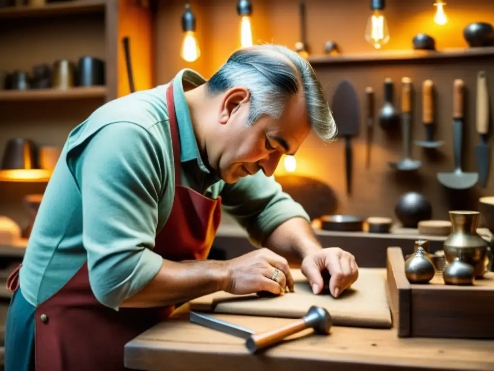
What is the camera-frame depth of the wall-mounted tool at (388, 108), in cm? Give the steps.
Edge pixels: (388, 78), (388, 131)
True size across the line of sight ≈ 27.9 cm
Size in the image = 131 - 78 = 53 px
Focal length ≈ 570 px
Depth = focal length * true size / size in the image = 570 * 27.9 / 53 = 300.1 cm
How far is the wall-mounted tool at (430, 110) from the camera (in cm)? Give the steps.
Edge pixels: (432, 81), (424, 148)
True size across the line of sight ≈ 34.6 cm
Size in the image = sqrt((432 - 424)^2 + (148 - 81)^2) = 67 px
Depth = focal length * true size / size in the image = 570 * 34.6 / 67 = 294.4 cm
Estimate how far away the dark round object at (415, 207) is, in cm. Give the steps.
Edge pixels: (394, 209), (432, 209)
True size across the line of sight ≈ 18.0 cm
Size in the image = 432 - 394 = 38 px
Depth = focal length * true size / size in the image = 570 * 18.0 / 38 = 270.0 cm
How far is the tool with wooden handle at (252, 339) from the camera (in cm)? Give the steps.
Edge pixels: (189, 321), (330, 314)
True size across the line of sight ≈ 27.9 cm
Size in the image = sqrt((330 - 189)^2 + (321 - 314)^2) = 141 px
Depth = focal length * true size / size in the image = 570 * 27.9 / 141 = 112.8 cm
